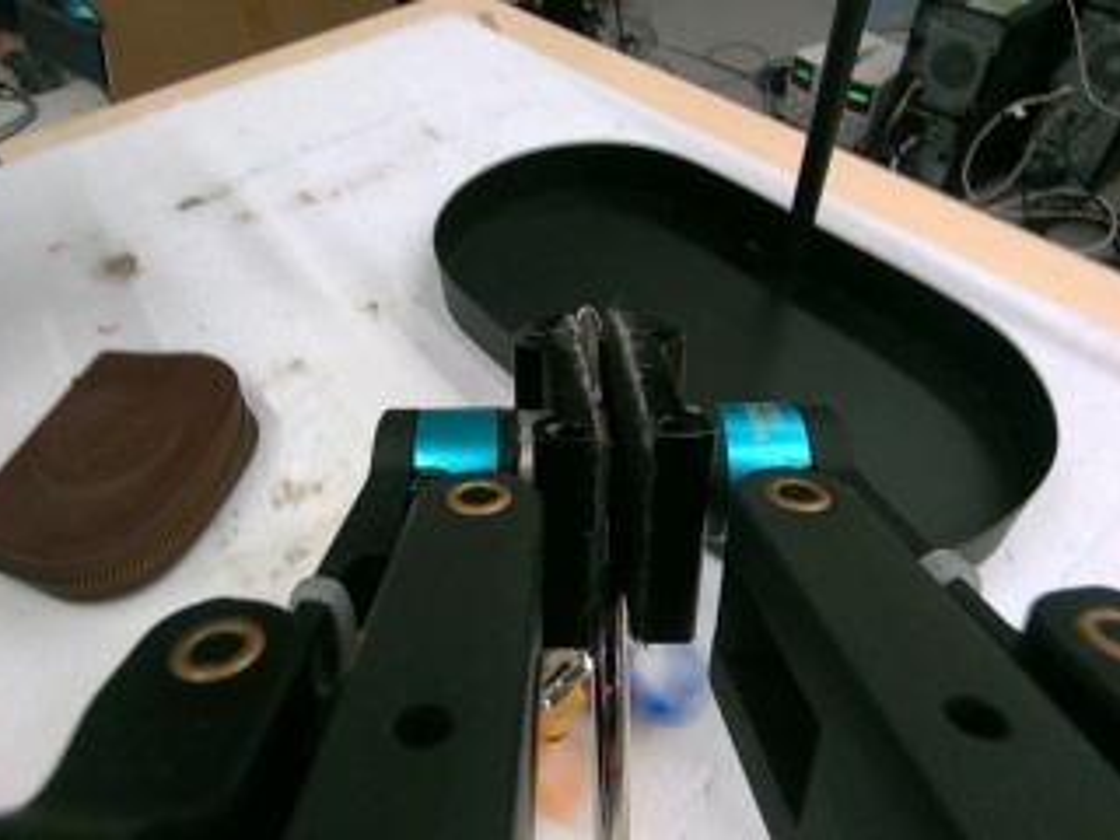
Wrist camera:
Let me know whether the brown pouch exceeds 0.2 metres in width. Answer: no
